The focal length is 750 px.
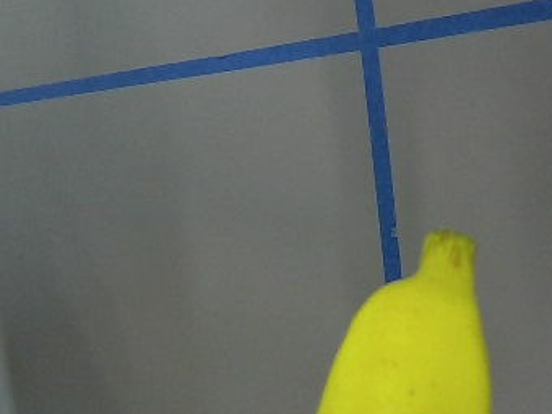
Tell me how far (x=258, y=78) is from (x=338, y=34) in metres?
0.057

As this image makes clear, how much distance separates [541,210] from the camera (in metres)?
0.357

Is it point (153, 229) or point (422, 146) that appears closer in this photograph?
point (422, 146)

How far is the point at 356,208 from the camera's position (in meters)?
0.410

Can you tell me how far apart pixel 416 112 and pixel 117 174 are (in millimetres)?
213

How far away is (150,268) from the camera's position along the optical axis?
496 mm

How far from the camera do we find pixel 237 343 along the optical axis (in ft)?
1.532

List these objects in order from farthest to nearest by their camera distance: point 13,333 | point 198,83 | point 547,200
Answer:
point 13,333 > point 198,83 > point 547,200

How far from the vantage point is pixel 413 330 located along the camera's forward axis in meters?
0.154

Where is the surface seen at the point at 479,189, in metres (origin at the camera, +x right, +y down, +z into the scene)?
(0.102, -0.009, 0.371)

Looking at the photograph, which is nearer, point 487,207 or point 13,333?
point 487,207

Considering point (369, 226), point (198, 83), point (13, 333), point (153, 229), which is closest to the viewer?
point (369, 226)

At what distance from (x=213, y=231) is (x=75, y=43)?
0.160 meters

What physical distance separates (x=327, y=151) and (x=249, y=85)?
0.206ft

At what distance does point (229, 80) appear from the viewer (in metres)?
0.440

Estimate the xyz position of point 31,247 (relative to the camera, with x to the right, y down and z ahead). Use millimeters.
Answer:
(-176, 29, 552)

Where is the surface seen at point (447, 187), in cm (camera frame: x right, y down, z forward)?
(8.8, -1.0, 38.0)

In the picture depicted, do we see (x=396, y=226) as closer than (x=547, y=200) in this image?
No

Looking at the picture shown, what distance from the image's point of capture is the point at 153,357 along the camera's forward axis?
19.95 inches

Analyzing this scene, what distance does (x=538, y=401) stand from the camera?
0.374 metres

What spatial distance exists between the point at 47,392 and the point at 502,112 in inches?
15.42

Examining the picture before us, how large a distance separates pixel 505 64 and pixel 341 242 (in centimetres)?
13.2

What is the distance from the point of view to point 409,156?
1.273 ft
